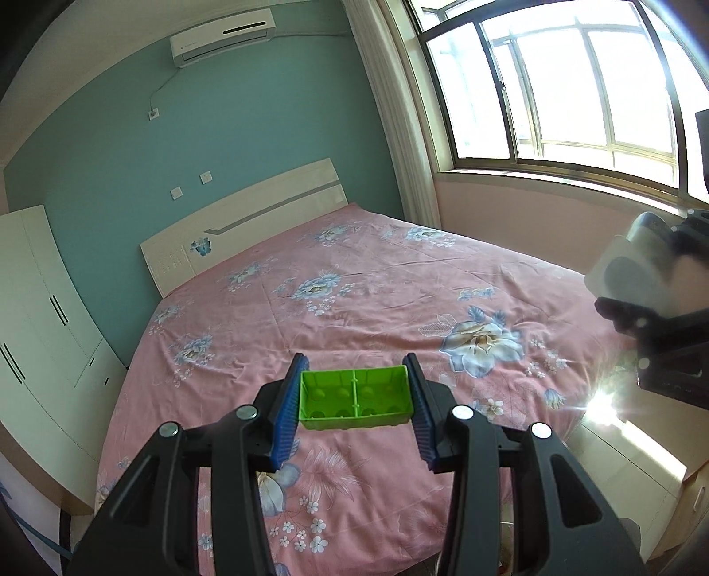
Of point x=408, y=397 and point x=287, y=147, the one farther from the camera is point x=287, y=147.
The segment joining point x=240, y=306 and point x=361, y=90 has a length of 2.18 meters.
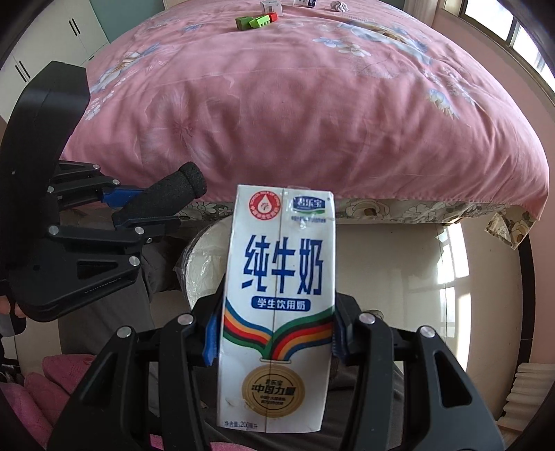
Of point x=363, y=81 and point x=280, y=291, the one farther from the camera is point x=363, y=81.
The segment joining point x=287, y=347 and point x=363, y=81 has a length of 0.26 meters.
